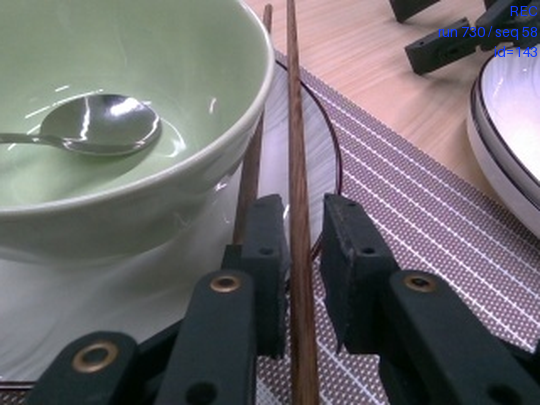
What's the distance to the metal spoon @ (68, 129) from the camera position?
approximately 0.146 meters
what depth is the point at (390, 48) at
approximately 0.278 meters
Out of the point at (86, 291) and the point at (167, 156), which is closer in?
the point at (86, 291)
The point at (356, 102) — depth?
approximately 0.231 meters
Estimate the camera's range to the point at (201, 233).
approximately 0.155 meters
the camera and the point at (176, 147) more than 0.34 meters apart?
no
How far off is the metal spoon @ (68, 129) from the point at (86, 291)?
approximately 0.065 meters
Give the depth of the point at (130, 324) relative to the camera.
approximately 0.129 meters
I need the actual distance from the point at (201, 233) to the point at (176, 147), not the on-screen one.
approximately 0.042 meters
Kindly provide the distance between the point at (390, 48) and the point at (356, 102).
approximately 0.081 meters
